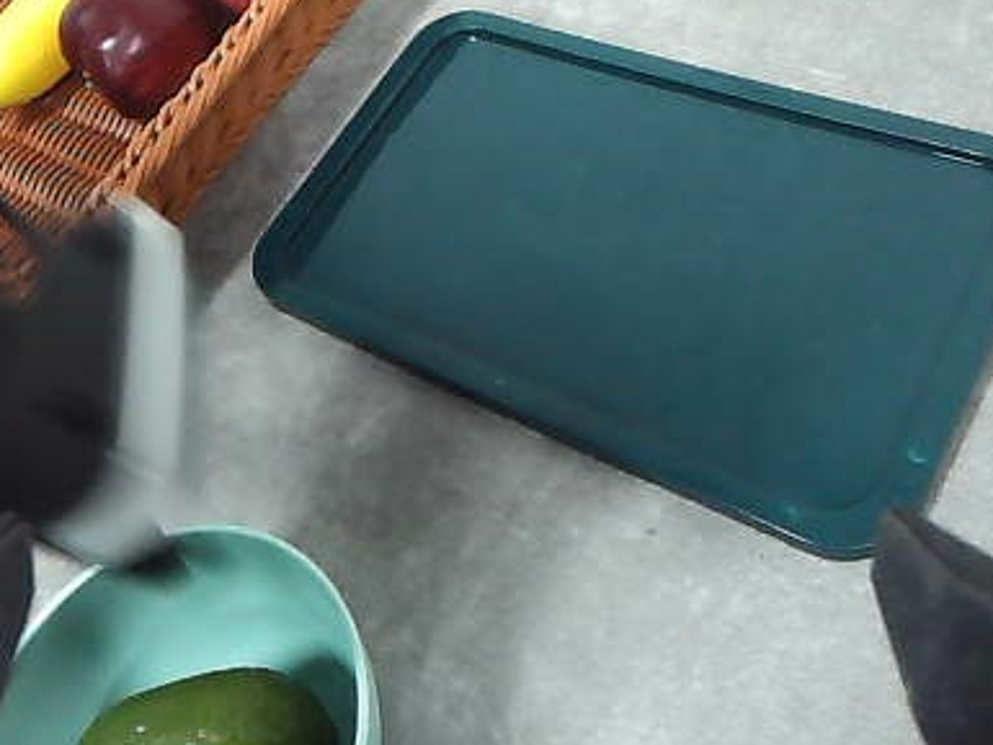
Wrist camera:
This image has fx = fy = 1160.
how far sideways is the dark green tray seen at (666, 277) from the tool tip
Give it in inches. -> right by 3.0 inches
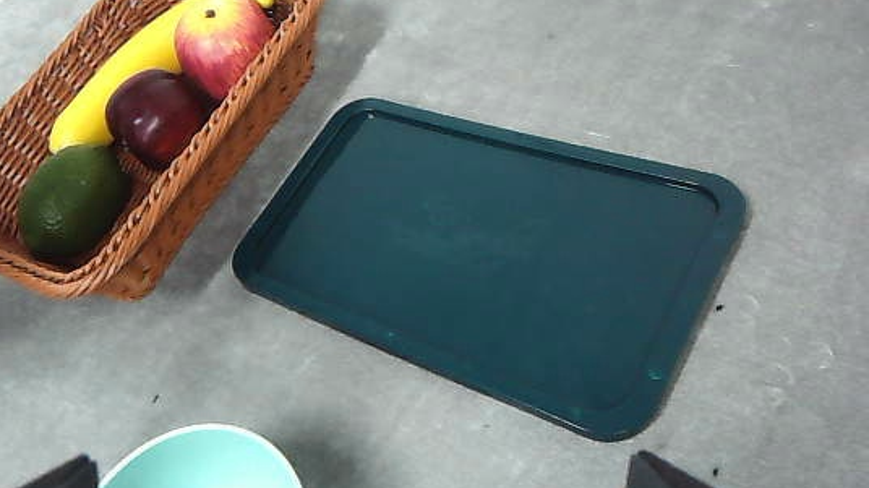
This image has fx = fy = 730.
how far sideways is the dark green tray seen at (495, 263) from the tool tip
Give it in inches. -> right by 2.9 inches
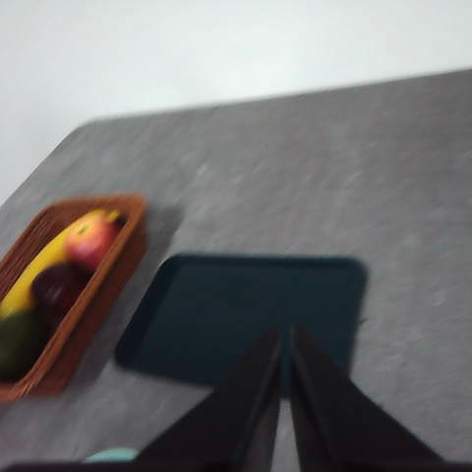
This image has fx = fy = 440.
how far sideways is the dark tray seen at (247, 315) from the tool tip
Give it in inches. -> left by 1.5 inches
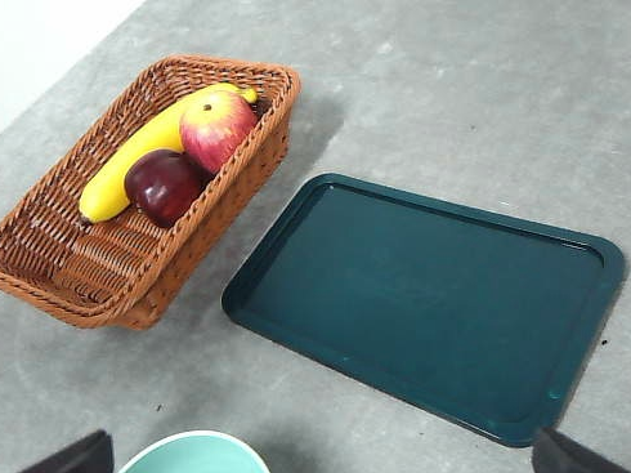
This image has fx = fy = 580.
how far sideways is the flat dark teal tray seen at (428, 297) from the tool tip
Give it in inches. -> right by 3.0 inches
